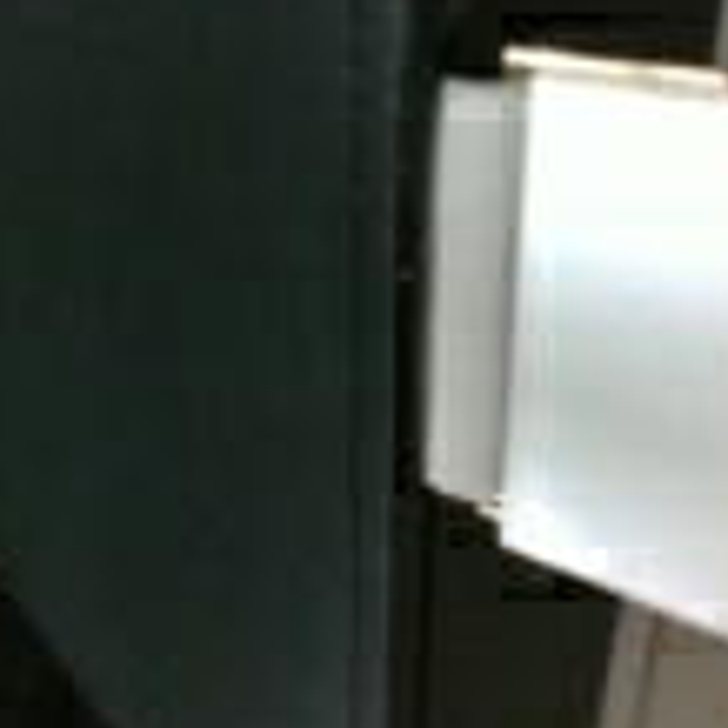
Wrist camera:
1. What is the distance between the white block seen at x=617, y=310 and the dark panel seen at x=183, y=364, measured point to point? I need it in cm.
6.7 centimetres.
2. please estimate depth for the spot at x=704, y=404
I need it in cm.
7.9 centimetres.
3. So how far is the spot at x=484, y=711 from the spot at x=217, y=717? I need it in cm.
4.9 centimetres.
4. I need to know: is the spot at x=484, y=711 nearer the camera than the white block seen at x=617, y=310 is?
No.
